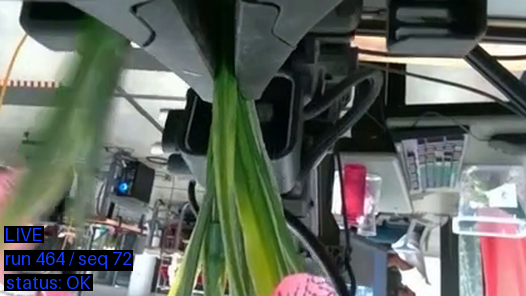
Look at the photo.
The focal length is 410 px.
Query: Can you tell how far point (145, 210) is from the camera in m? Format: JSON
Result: {"answer_m": 5.16}
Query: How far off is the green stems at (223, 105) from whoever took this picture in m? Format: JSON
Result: {"answer_m": 0.10}
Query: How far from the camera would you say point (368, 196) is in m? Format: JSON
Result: {"answer_m": 0.99}
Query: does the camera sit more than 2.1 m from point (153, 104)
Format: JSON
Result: {"answer": true}
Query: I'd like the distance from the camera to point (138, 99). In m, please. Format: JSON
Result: {"answer_m": 3.55}
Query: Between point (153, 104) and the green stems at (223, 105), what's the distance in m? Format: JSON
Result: {"answer_m": 3.64}
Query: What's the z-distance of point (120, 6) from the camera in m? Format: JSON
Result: {"answer_m": 0.06}
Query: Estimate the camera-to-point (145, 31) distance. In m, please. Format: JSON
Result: {"answer_m": 0.07}
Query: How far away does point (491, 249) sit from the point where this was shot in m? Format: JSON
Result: {"answer_m": 3.31}
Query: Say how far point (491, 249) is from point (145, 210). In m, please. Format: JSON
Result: {"answer_m": 3.87}
